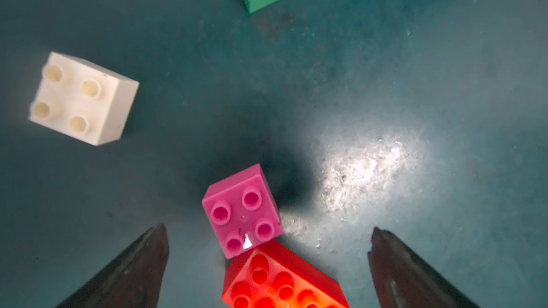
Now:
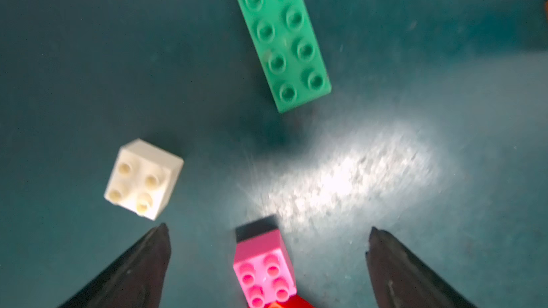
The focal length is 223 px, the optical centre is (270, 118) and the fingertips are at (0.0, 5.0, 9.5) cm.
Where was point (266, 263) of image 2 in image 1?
[243, 192]
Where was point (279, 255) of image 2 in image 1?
[259, 182]
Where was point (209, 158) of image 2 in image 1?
[170, 80]
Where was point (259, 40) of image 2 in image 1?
out of view
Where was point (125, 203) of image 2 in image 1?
[57, 123]
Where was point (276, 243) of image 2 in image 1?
[256, 172]
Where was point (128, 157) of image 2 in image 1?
[60, 61]
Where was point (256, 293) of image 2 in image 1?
[232, 233]
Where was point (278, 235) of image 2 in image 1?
[258, 167]
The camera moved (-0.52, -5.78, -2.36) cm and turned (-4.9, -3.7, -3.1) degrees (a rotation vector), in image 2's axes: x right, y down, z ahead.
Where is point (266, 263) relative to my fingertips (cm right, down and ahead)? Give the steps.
Match in image 1: (243, 192)
Lens distortion: small
Without the rotation = (243, 192) rotated by (4.9, 3.7, 3.1) degrees = (255, 170)
Shift in y = 170 - 263 = -93 px
Pixels from centre = 170 - 118 = 52 px
Depth = (focal length · move down - pixels from centre · move ahead) / shift = (223 · (-5.78) - 52 · (-2.36)) / (-93) = (-1288.94 - (-122.72)) / (-93) = -1166.22 / (-93) = 12.5 cm
Right of the camera ≈ -0.2 cm
Down from the camera ≈ 7.6 cm
From the fingertips = (right, down, depth) - fingertips = (-0.2, 7.6, 12.5) - (0.0, 5.0, 9.5) = (-0.2, 2.6, 3.0) cm
Between the fingers? no
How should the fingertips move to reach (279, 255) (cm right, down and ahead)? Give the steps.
Match in image 1: (259, 182)
Lens distortion: small
Without the rotation = (259, 182) rotated by (4.9, 3.7, 3.1) degrees = (271, 161)
Shift in y = 161 - 255 = -94 px
Pixels from centre = 161 - 118 = 43 px
Depth = (focal length · move down - pixels from centre · move ahead) / shift = (223 · (-5.78) - 43 · (-2.36)) / (-94) = (-1288.94 - (-101.48)) / (-94) = -1187.46 / (-94) = 12.6 cm
Right of the camera ≈ 0.5 cm
Down from the camera ≈ 7.2 cm
From the fingertips = (right, down, depth) - fingertips = (0.5, 7.2, 12.6) - (0.0, 5.0, 9.5) = (0.5, 2.2, 3.1) cm
Between the fingers? no
